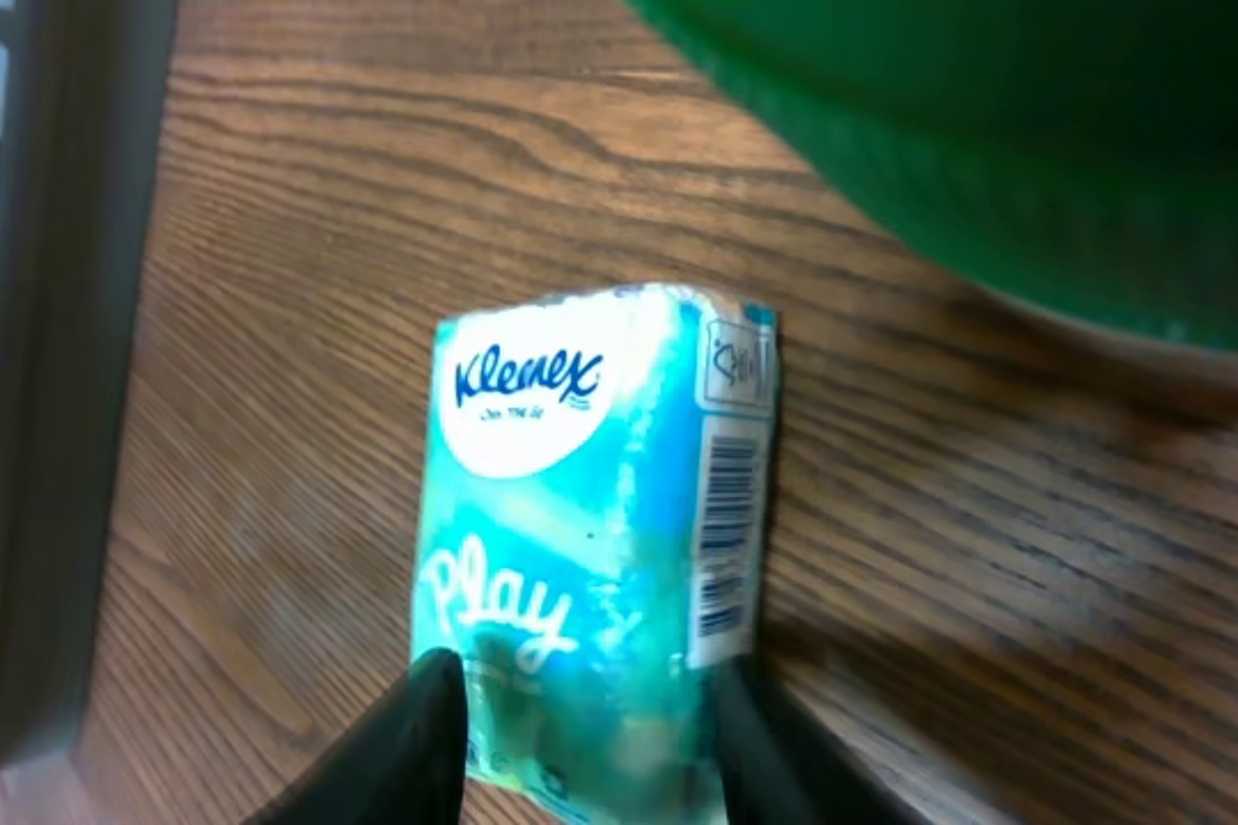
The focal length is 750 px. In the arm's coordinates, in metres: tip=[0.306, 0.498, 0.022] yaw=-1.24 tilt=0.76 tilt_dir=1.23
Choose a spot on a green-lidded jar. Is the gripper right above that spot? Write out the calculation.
Green-lidded jar: pixel (1184, 260)
Spot straight below the gripper: (597, 682)
Gap right in the picture: about 0.059 m
Gap up in the picture: about 0.049 m
Picture right, in the arm's axes = (cos(yaw), sin(yaw)) = (cos(-1.24), sin(-1.24)) = (0.325, -0.946)
Picture up, in the arm's axes = (-sin(yaw), cos(yaw)) = (0.946, 0.325)
Move = gap right * picture right + gap up * picture up = 0.059 * (0.325, -0.946) + 0.049 * (0.946, 0.325) = (0.066, -0.040) m
Target = tip + move = (0.306, 0.498) + (0.066, -0.040) = (0.372, 0.458) m
Distance to move = sqrt(0.066^2 + (-0.040)^2) = 0.077 m
Lined up (within 0.02 m)? 0.077 >= 0.02, so no
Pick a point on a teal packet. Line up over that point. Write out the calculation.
Teal packet: pixel (601, 413)
Spot straight below the gripper: (597, 682)
Gap right in the picture: about 0.001 m
Gap up in the picture: about 0.034 m
Picture right, in the arm's axes = (cos(yaw), sin(yaw)) = (cos(-1.24), sin(-1.24)) = (0.325, -0.946)
Picture up, in the arm's axes = (-sin(yaw), cos(yaw)) = (0.946, 0.325)
Move = gap right * picture right + gap up * picture up = 0.001 * (0.325, -0.946) + 0.034 * (0.946, 0.325) = (0.032, 0.010) m
Target = tip + move = (0.306, 0.498) + (0.032, 0.010) = (0.338, 0.508) m
Distance to move = sqrt(0.032^2 + 0.010^2) = 0.034 m
Already lined up (within 0.02 m)? 0.034 >= 0.02, so no
